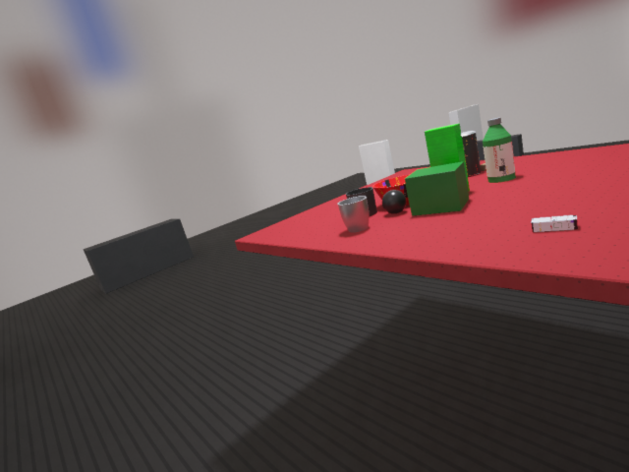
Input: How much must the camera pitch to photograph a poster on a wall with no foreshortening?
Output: Around 15 degrees
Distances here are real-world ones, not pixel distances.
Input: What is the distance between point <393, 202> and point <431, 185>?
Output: Around 4 in
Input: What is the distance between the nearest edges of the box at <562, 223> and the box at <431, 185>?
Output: Around 8 in
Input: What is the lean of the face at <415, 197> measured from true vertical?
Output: Around 0 degrees
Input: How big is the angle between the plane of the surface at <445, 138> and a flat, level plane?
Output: Around 90 degrees
